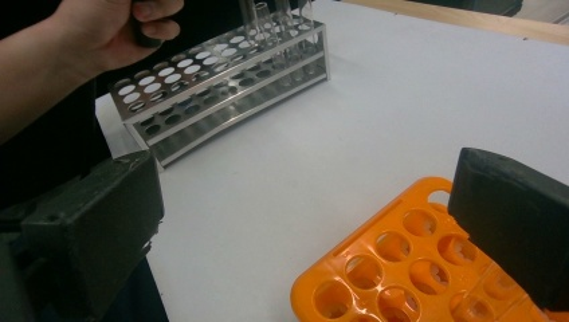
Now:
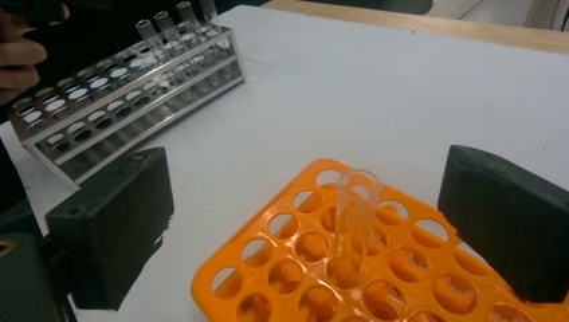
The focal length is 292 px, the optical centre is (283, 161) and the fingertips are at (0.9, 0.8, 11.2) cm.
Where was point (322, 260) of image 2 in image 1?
[442, 295]
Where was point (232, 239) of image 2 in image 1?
[335, 252]
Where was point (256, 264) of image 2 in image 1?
[363, 286]
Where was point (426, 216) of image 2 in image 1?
out of view
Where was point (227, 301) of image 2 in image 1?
[332, 320]
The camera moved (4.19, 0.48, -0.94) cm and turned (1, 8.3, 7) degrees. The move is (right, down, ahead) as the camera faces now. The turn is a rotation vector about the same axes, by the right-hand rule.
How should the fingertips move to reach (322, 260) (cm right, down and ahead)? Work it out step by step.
Match in image 1: (442, 295)
Lens distortion: small
Corrected for the turn = (442, 295) rotated by (-1, -8.3, -7) degrees = (406, 275)
Disparity in x = 406 - 322 = 84 px
Pixels from centre = 406 - 283 = 123 px
Depth = (focal length * move right - pixels from centre * move ahead) / disparity = (292 * 4.19 - 123 * (-0.94)) / 84 = (1223.48 - (-115.62)) / 84 = 1339.1 / 84 = 15.9 cm
Right of the camera = (x - centre x) * depth / focal length = (322 - 283) * 15.9 / 292 = 2.1 cm
Down from the camera = (y - centre y) * depth / focal length = (260 - 161) * 15.9 / 292 = 5.4 cm
Offset = (right, down, depth) - fingertips = (2.1, 5.4, 15.9) - (0.9, 0.8, 11.2) = (1.2, 4.6, 4.7) cm
Between the fingers? no
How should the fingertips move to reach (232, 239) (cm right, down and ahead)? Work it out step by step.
Match in image 1: (335, 252)
Lens distortion: small
Corrected for the turn = (335, 252) rotated by (-1, -8.3, -7) degrees = (303, 252)
Disparity in x = 303 - 232 = 71 px
Pixels from centre = 303 - 283 = 20 px
Depth = (focal length * move right - pixels from centre * move ahead) / disparity = (292 * 4.19 - 20 * (-0.94)) / 71 = (1223.48 - (-18.8)) / 71 = 1242.28 / 71 = 17.5 cm
Right of the camera = (x - centre x) * depth / focal length = (232 - 283) * 17.5 / 292 = -3.1 cm
Down from the camera = (y - centre y) * depth / focal length = (239 - 161) * 17.5 / 292 = 4.7 cm
Offset = (right, down, depth) - fingertips = (-3.1, 4.7, 17.5) - (0.9, 0.8, 11.2) = (-4.0, 3.9, 6.3) cm
Between the fingers? no
